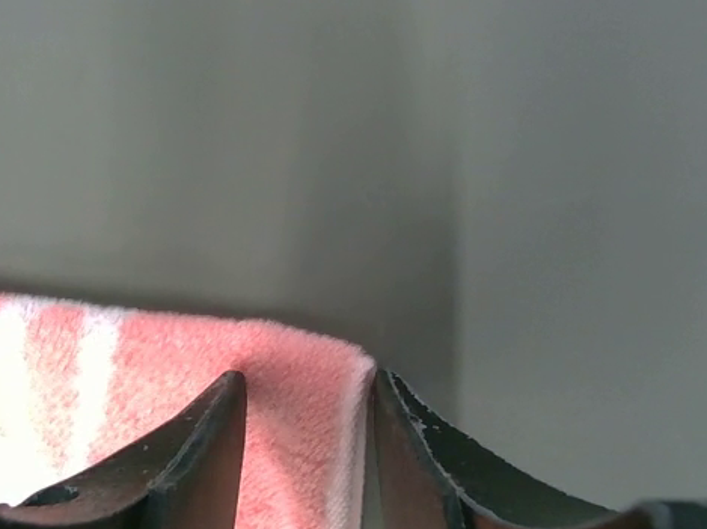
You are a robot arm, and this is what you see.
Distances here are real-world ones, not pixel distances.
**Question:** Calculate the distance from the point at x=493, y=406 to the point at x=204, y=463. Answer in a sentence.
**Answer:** It's about 3.3 inches.

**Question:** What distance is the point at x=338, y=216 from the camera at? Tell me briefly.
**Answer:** Roughly 5.8 inches from the viewpoint.

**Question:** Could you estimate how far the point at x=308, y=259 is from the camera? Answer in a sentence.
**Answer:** The point at x=308, y=259 sits about 5.9 inches away.

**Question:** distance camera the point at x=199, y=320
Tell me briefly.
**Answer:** Estimated at 6.1 inches.

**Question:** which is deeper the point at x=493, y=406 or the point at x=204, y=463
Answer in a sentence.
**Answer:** It would be the point at x=493, y=406.

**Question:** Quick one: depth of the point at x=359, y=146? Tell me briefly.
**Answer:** About 5.7 inches from the camera.

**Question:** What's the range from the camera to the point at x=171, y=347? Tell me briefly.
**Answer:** Around 6.0 inches.

